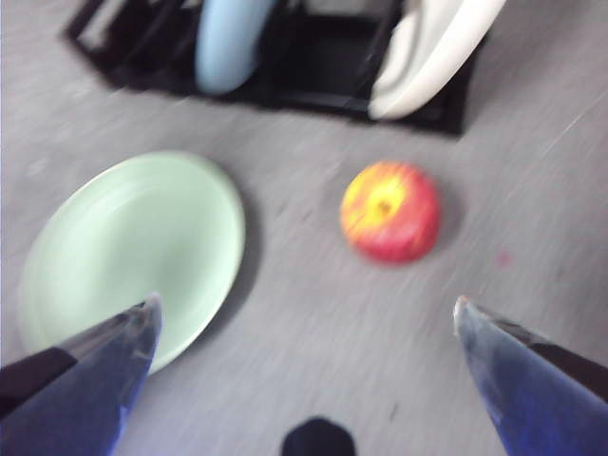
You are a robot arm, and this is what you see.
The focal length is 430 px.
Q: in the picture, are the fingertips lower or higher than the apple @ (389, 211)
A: lower
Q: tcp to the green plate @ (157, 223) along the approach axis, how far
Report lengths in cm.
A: about 26.1 centimeters
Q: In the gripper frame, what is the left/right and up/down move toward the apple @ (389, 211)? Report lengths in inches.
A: right: 2.1 inches and down: 0.9 inches
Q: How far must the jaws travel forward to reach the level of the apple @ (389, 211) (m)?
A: about 0.157 meters
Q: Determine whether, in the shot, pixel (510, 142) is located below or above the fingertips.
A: above
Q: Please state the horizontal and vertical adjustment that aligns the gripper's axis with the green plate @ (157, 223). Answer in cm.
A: left: 14.4 centimeters and down: 7.1 centimeters
